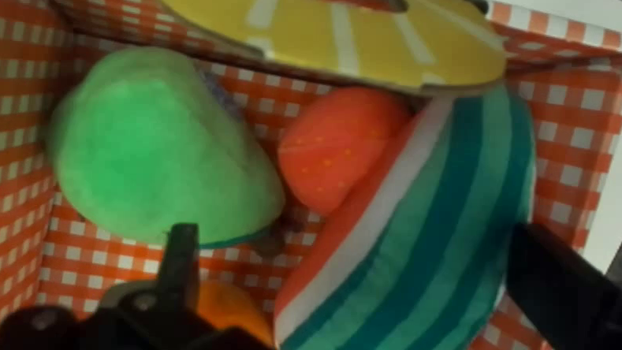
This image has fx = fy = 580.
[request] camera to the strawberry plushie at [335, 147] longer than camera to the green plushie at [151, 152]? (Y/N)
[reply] Y
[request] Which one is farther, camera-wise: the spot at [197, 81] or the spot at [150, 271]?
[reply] The spot at [150, 271]
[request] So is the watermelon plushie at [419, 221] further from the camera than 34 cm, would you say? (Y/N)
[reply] N
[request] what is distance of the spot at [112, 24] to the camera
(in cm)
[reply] 19.1 cm
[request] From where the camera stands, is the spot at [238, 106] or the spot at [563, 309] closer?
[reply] The spot at [563, 309]
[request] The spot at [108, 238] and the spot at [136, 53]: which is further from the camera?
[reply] The spot at [108, 238]
